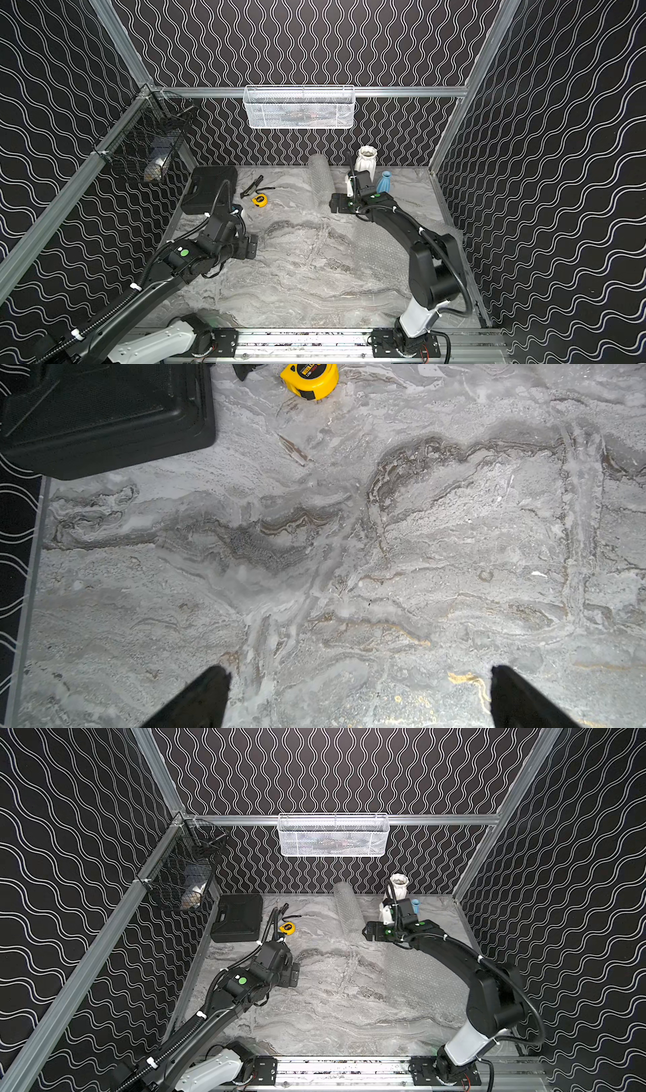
(1) Compute the left/right, up/down and forward/back components of the move to the yellow tape measure @ (310, 371), in the hand frame.
Solution: left: 0.059 m, up: 0.096 m and forward: 0.300 m
(2) Compute the left/right, up/down and forward/back components of the move to the black case @ (99, 380), in the hand frame.
Solution: left: 0.272 m, up: 0.088 m and forward: 0.259 m
